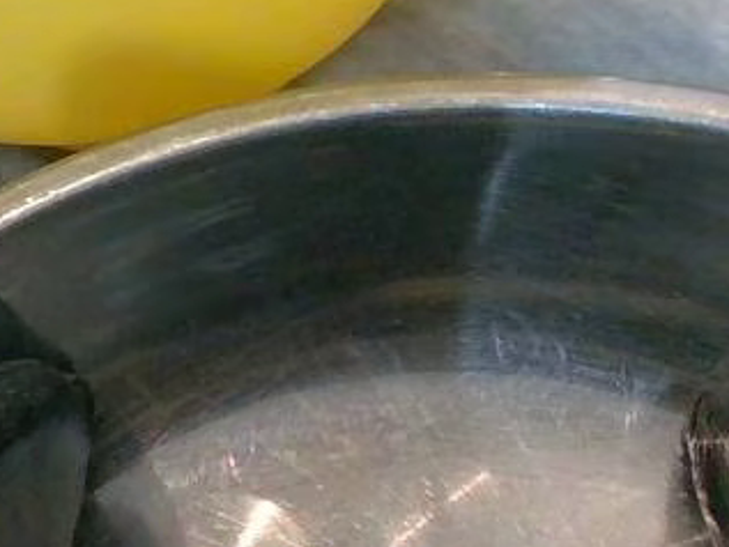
So how far is pixel (642,332) from pixel (656,132)? I need it in centimetres.
2.4 cm.
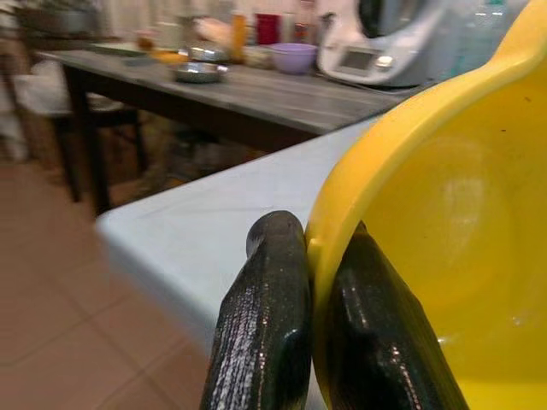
So how far is pixel (284,182) from pixel (161,255)?
A. 3.8 cm
B. 36.4 cm
C. 17.1 cm
D. 8.1 cm
C.
